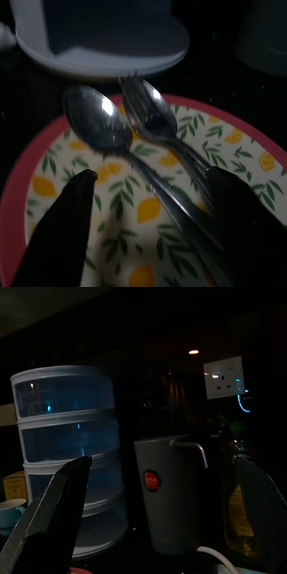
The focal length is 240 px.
**Question:** Please compare the pink lemon-print plate seen at 245,155 and the surface at 48,213 and say which is nearer to the camera.
**Answer:** the surface at 48,213

**Question:** Checking: how far is the surface at 25,220 from my camera right now (centimetres)?
**Answer:** ~14.0 centimetres

**Question:** What's the distance from my viewpoint to the spoon seen at 98,126 (centimetres)?
**Answer:** ~18.7 centimetres

**Question:** Report the depth value at the surface at 277,215. Answer in centimetres.
**Answer:** ~16.2 centimetres

